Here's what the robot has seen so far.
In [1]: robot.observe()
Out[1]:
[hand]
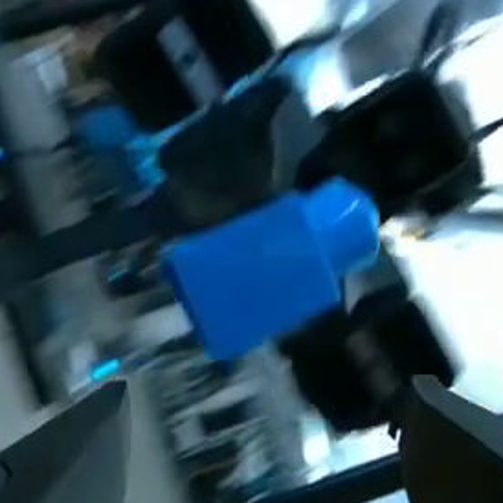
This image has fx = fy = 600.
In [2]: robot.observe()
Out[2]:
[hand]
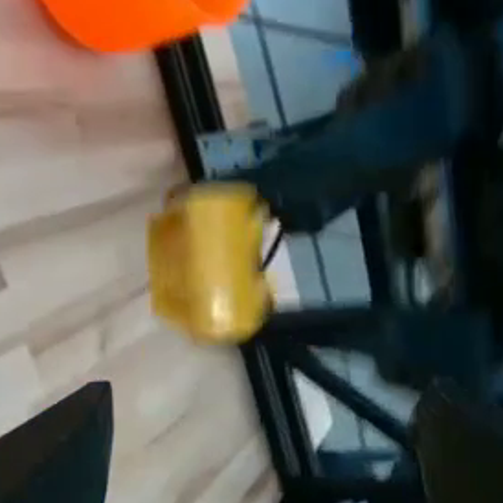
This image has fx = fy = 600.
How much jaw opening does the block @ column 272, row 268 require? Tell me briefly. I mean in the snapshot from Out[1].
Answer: 2.9 cm, roughly.
